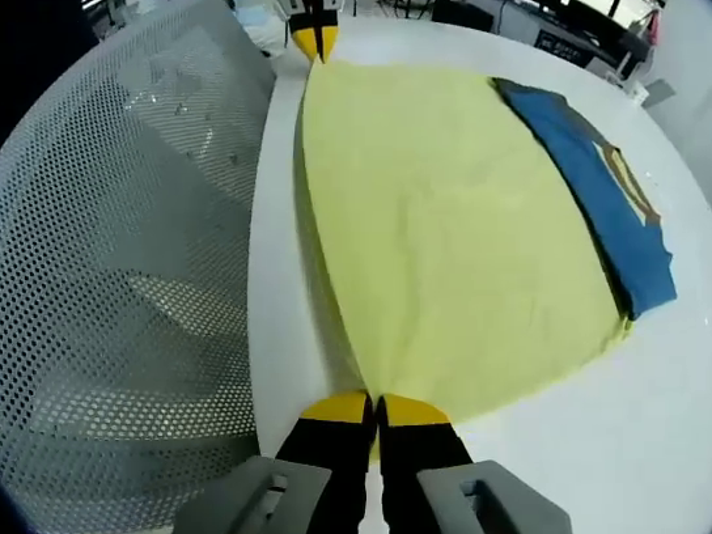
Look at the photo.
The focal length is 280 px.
Prompt: How far does the camera sit from point (347, 97)? Give it in cm. Digits only.
Response: 24.6

Prompt: How far away does point (166, 456) sit from the point where this was shot? Give it in cm. Digits only.
Response: 8.8

Prompt: Distance between point (454, 236) and point (166, 456) please
Give it in cm. Digits only.
Response: 21.6

Prompt: Tell which is farther away: point (183, 399) or point (295, 216).
Response: point (295, 216)

Prompt: Does point (454, 236) appear closer to the camera than point (492, 76) in this picture? (yes/no)
Response: yes

Prompt: In this image, is point (522, 323) over 8 cm away from the camera? (yes/no)
Response: yes

